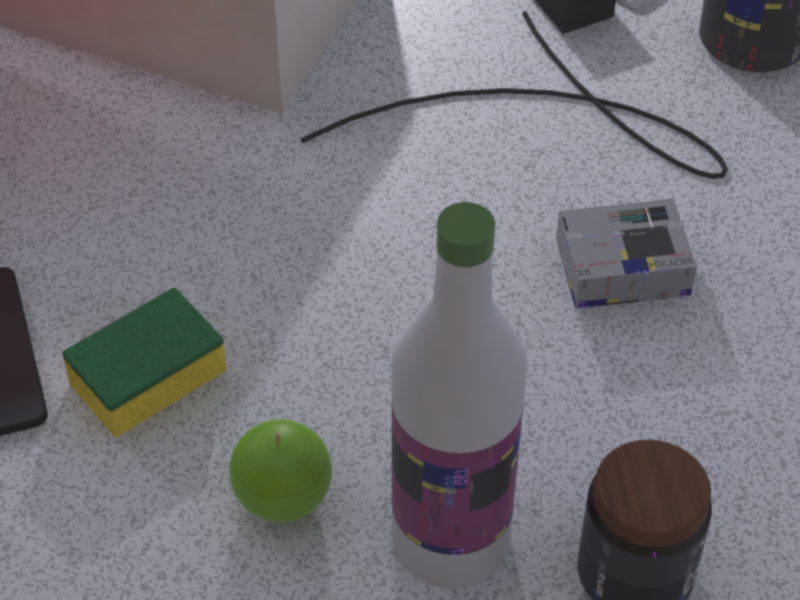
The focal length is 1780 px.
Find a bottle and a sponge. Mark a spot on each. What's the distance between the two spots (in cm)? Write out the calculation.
Bottle: pixel (457, 414), depth ≈ 97.0 cm
Sponge: pixel (145, 361), depth ≈ 118.1 cm
Gap across the image ≈ 20.2 cm
Depth gap = 118.1 − 97.0 = 21.1 cm
Straight-line distance = √(gap across the image² + depth gap²) = √(20.2² + 21.1²) = 29.2 cm
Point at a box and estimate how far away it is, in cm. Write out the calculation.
Location: (625, 253)
Edges: (562, 260), (689, 246)
Size in pixels = √((689 − 562)² + (260 − 246)²) = 128 px
True size ≈ 8.9 cm
Distance = focal length × true size ÷ size in pixels = 1780 × 8.9 ÷ 128 = 123.8 cm
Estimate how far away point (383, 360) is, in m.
1.228
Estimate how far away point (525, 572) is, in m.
1.122
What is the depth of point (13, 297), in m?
1.251
